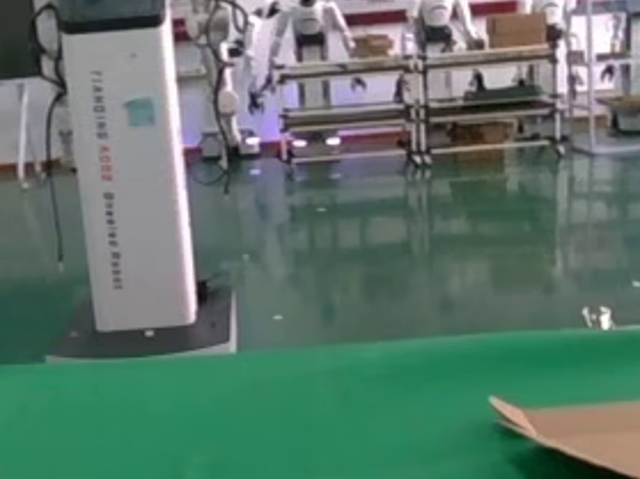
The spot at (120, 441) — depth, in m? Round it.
0.6 metres.
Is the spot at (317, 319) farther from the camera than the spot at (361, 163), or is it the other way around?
The spot at (361, 163) is further away.
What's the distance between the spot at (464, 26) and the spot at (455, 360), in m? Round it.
I'd say 5.2 metres.
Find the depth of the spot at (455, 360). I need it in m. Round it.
Estimated at 0.8 metres.
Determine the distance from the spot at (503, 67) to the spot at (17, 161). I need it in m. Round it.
It's about 3.3 metres.
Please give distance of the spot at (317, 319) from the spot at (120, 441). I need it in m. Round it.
The distance is about 2.7 metres.
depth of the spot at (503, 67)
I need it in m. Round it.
5.7 metres or so.
